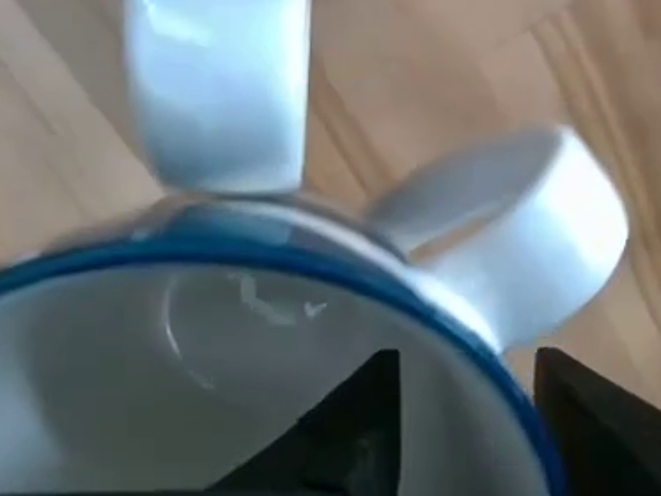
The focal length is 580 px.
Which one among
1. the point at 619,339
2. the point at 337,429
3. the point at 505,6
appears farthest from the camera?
the point at 619,339

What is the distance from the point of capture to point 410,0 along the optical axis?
149 millimetres

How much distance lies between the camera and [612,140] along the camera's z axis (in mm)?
158

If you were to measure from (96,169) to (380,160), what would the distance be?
0.238 ft

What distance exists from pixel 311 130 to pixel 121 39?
4.9 centimetres

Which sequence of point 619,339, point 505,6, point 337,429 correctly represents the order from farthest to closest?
1. point 619,339
2. point 505,6
3. point 337,429

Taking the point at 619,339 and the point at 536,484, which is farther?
the point at 619,339

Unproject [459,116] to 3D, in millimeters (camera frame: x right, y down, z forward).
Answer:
(36, -36, 156)

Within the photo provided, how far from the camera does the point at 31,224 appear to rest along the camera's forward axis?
0.527 ft

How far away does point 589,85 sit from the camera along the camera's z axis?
0.506 ft

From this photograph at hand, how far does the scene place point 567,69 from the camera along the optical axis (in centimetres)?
15.3

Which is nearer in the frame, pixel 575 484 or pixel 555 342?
pixel 575 484

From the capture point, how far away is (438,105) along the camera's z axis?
155 mm

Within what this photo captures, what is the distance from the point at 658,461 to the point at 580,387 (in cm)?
2.2

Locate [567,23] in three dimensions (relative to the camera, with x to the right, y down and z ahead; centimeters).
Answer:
(6.4, -6.1, 15.1)

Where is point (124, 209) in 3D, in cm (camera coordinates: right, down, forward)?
(-5.3, -1.0, 16.0)

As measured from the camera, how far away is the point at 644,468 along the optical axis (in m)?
0.058

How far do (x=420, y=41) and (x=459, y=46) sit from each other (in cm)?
1.1

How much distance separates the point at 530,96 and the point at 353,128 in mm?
50

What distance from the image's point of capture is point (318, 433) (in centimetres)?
7.1

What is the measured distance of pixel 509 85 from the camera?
0.154 meters

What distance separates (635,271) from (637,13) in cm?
7.5

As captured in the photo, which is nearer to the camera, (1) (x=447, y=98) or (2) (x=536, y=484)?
(2) (x=536, y=484)
